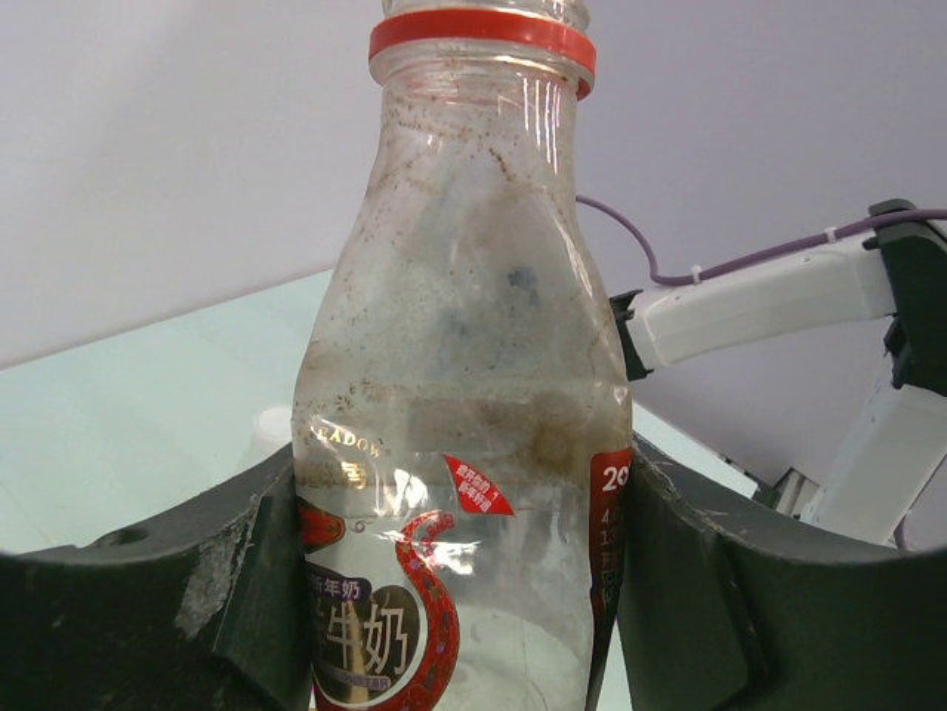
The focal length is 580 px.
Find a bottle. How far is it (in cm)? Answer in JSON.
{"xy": [462, 408], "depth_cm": 9.8}
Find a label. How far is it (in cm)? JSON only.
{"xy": [610, 465], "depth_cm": 10.8}
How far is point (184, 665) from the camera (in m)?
0.066
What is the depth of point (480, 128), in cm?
10.2
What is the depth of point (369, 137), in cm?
86.6
